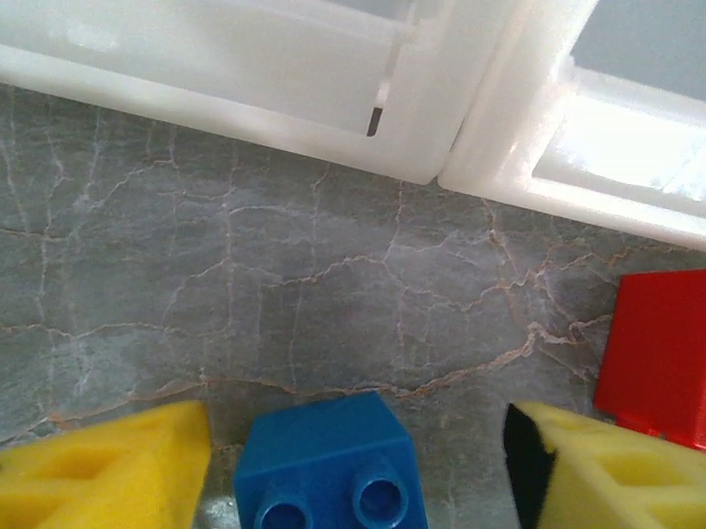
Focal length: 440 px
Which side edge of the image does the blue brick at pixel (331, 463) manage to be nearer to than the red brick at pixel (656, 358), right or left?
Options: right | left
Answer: left
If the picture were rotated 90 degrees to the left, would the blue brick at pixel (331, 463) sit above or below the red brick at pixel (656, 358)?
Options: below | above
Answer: below
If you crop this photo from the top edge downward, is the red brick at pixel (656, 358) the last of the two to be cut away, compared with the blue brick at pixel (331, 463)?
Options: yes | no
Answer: no
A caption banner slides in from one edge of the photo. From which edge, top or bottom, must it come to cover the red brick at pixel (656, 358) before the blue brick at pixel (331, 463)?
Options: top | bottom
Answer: top
